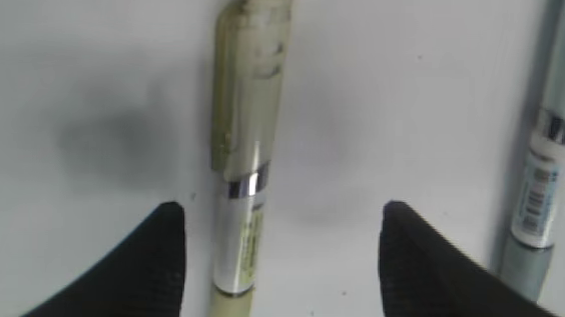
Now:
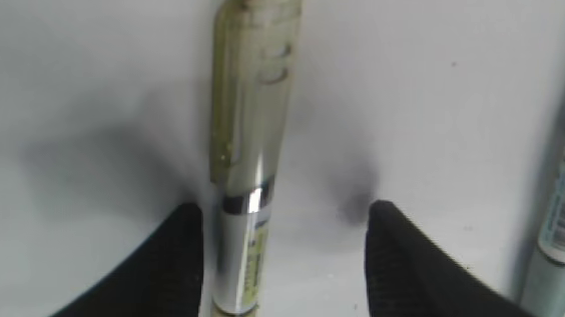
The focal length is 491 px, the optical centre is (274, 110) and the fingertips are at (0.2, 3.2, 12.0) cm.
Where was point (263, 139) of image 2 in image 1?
[259, 128]
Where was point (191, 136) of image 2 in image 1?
[195, 119]
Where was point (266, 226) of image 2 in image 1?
[261, 210]
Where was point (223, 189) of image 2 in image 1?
[223, 175]
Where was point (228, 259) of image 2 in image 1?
[228, 240]
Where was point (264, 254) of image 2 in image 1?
[260, 236]
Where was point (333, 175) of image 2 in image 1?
[324, 162]
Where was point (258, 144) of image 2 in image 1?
[255, 133]
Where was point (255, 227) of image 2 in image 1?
[252, 210]
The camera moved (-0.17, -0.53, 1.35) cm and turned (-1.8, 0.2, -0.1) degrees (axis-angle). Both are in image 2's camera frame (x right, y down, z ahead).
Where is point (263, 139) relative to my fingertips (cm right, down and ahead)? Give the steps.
Match in image 1: (259, 128)
Lens distortion: small
Corrected for the turn = (259, 128) rotated by (1.8, -0.2, 0.1) degrees = (257, 113)
Disparity in y = 113 - 139 = -26 px
Pixels from centre = 113 - 110 = 3 px
Depth = (focal length · move down - pixels from centre · move ahead) / disparity = (491 · (-0.53) - 3 · 1.35) / (-26) = (-260.23 - 4.05) / (-26) = -264.28 / (-26) = 10.2 cm
Right of the camera = (x - centre x) · depth / focal length = (263 - 274) · 10.2 / 491 = -0.2 cm
Down from the camera = (y - centre y) · depth / focal length = (139 - 110) · 10.2 / 491 = 0.6 cm
From the fingertips = (right, down, depth) - fingertips = (-0.2, 0.6, 10.2) - (0.2, 3.2, 12.0) = (-0.4, -2.6, -1.8) cm
Between the fingers? no
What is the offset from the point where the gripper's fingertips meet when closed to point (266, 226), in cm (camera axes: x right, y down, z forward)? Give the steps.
Match in image 1: (261, 210)
Lens distortion: small
Corrected for the turn = (261, 210) rotated by (1.8, -0.2, 0.1) degrees = (259, 194)
Disparity in y = 194 - 226 = -32 px
Pixels from centre = 194 - 110 = 84 px
Depth = (focal length · move down - pixels from centre · move ahead) / disparity = (491 · (-0.53) - 84 · 1.35) / (-32) = (-260.23 - 113.4) / (-32) = -373.63 / (-32) = 11.7 cm
Right of the camera = (x - centre x) · depth / focal length = (266 - 274) · 11.7 / 491 = -0.2 cm
Down from the camera = (y - centre y) · depth / focal length = (226 - 110) · 11.7 / 491 = 2.8 cm
From the fingertips = (right, down, depth) - fingertips = (-0.2, 2.8, 11.7) - (0.2, 3.2, 12.0) = (-0.4, -0.4, -0.3) cm
Between the fingers? yes
